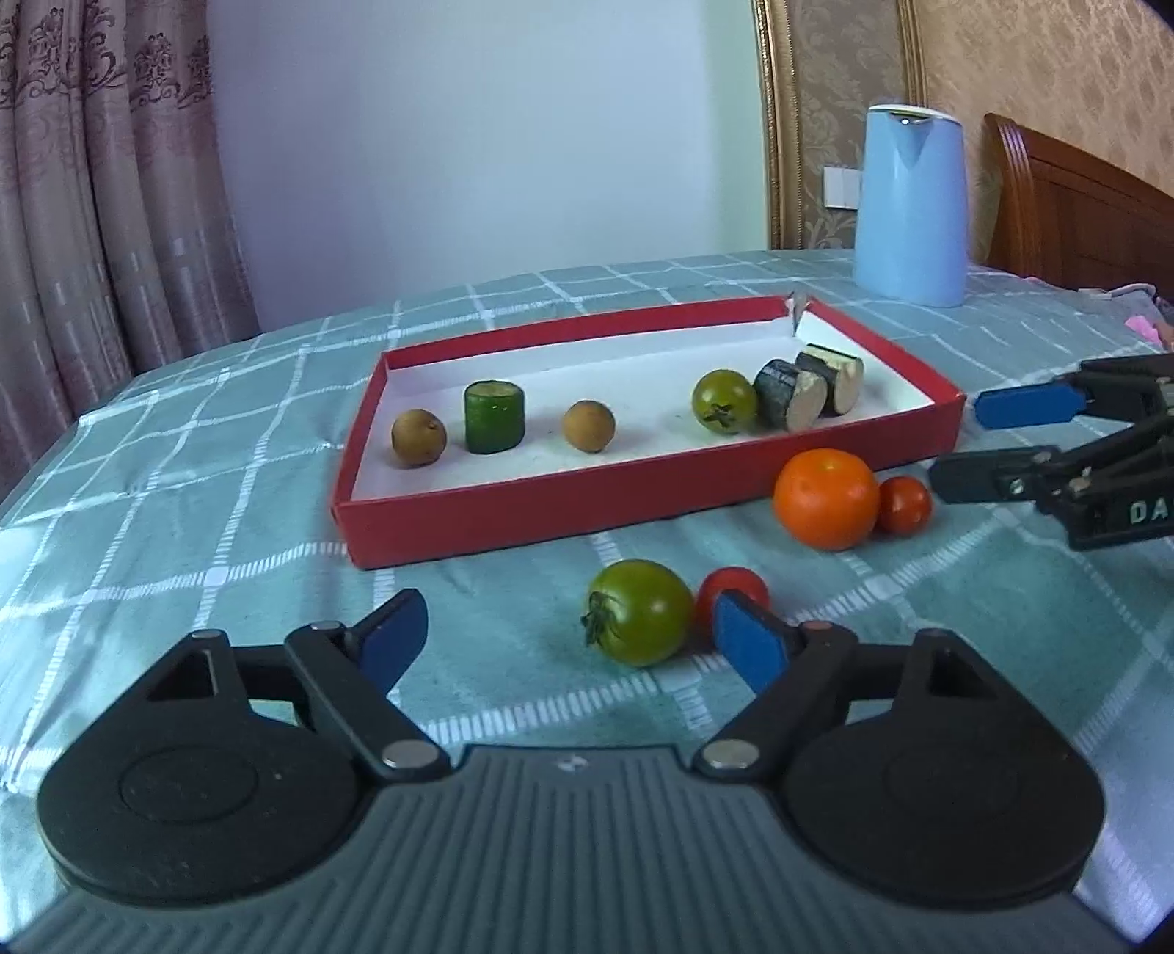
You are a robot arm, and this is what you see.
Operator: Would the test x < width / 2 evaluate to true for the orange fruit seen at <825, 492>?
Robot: no
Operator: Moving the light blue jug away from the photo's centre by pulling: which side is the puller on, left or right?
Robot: right
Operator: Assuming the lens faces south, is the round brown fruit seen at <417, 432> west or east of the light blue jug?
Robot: east
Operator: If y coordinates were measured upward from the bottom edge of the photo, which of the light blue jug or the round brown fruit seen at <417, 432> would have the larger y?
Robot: the light blue jug
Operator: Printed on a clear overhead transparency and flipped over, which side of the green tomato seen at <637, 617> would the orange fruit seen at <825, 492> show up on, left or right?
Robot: left
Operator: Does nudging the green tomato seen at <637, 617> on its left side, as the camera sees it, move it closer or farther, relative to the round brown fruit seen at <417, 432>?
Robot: farther
